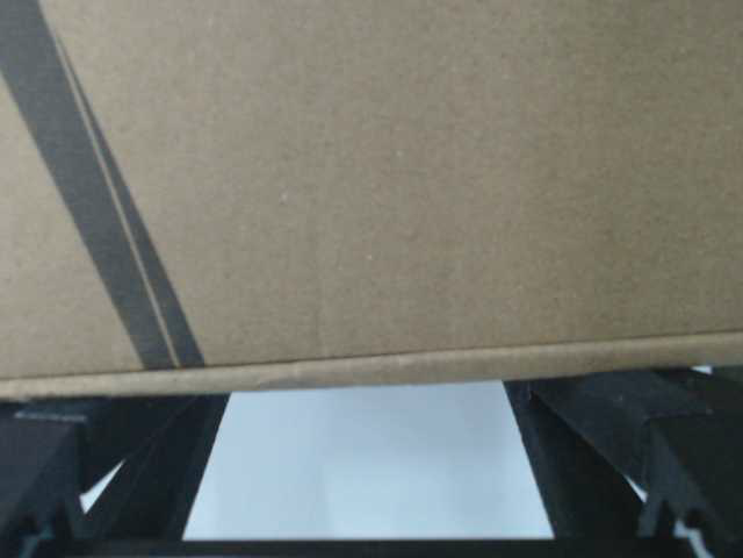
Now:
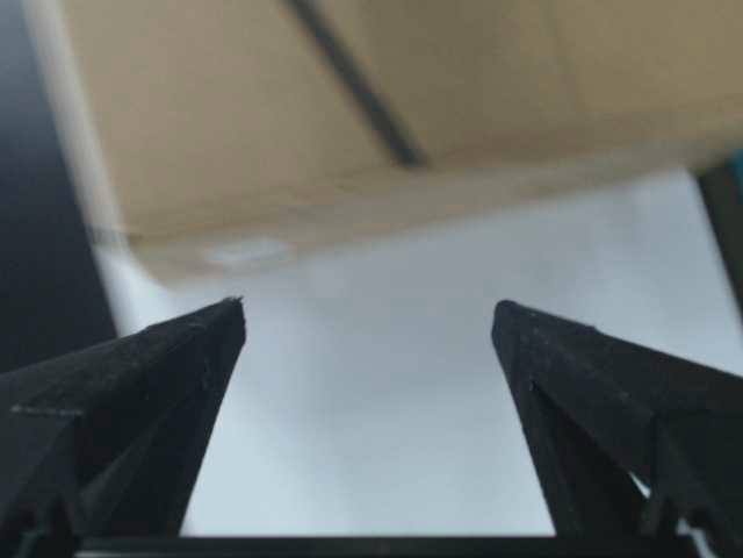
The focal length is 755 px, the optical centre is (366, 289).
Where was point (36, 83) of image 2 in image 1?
out of view
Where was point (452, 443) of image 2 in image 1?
[327, 498]
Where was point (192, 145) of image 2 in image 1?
out of view
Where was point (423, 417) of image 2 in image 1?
[296, 467]
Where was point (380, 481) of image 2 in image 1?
[229, 533]
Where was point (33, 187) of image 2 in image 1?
out of view
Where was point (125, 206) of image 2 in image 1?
out of view
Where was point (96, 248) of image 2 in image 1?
out of view
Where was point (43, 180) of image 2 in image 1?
out of view
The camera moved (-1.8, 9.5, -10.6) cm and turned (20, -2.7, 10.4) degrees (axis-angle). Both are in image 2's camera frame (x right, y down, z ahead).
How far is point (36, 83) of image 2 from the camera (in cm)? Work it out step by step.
Match in image 1: out of view, so can't triangulate
Depth by eye: about 33.0 cm
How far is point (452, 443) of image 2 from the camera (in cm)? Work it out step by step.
Match in image 1: (327, 498)
Lens distortion: small
Without the rotation = (327, 498) rotated by (-20, 2.7, -10.4) degrees = (431, 826)
Disparity in y = 826 - 443 = 383 px
Pixels from centre = 826 - 289 = 537 px
Depth = (focal length * move down - pixels from centre * move ahead) / disparity = (755 * 9.5 - 537 * (-10.6)) / 383 = (7172.5 - (-5692.2)) / 383 = 12864.7 / 383 = 33.6 cm
